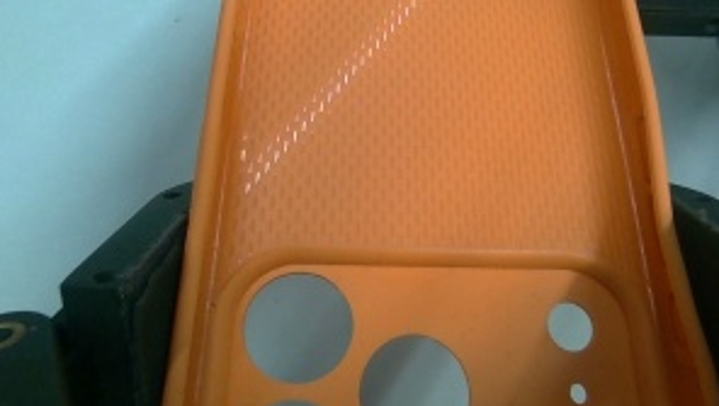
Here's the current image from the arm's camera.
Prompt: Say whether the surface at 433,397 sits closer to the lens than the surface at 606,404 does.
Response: no

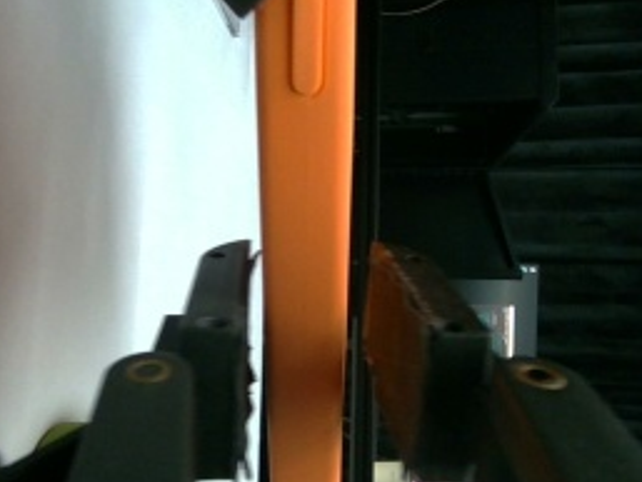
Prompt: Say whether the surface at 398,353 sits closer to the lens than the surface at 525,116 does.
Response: yes

